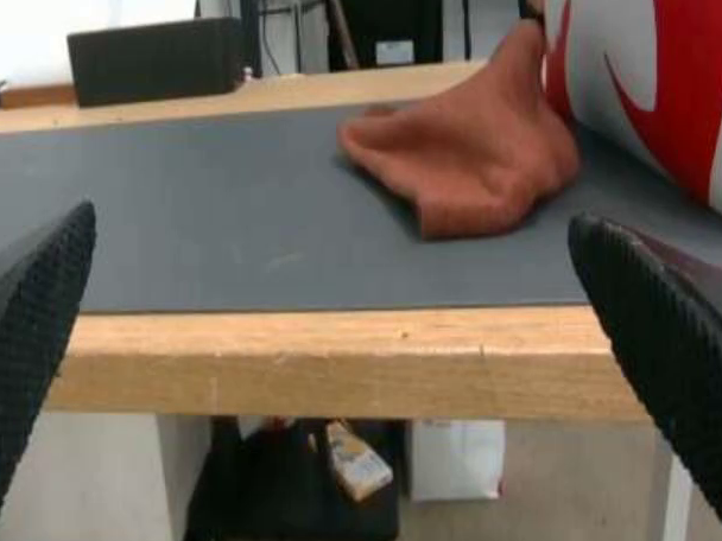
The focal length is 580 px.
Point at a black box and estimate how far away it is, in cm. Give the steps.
Position in the image: (178, 58)
Edge pixels: (71, 69), (243, 53)
Apparent span = √((243 − 71)² + (69 − 53)²) = 173 px
Actual span ≈ 24.2 cm
Distance from the camera = focal length × actual span ÷ apparent span = 580 × 24.2 ÷ 173 = 81.1 cm
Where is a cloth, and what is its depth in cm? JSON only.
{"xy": [479, 151], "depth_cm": 30.7}
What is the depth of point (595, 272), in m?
0.113
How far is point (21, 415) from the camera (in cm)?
8.7
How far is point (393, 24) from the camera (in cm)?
274.9
